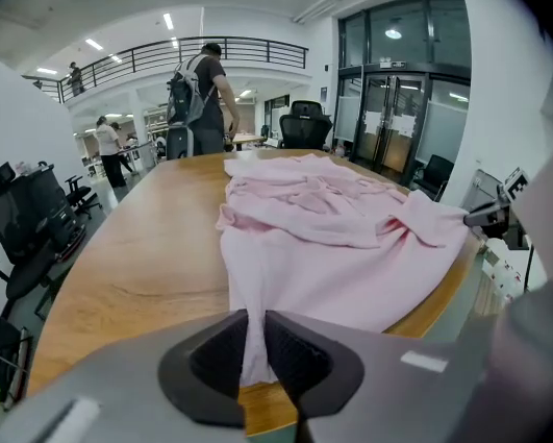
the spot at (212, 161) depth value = 65.9 cm
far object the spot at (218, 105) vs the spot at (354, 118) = the spot at (354, 118)
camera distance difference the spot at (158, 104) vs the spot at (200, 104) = 261.8 cm
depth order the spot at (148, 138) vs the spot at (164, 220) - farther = the spot at (148, 138)
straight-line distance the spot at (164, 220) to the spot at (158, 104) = 613.1 cm
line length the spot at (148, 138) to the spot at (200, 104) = 443.4 cm
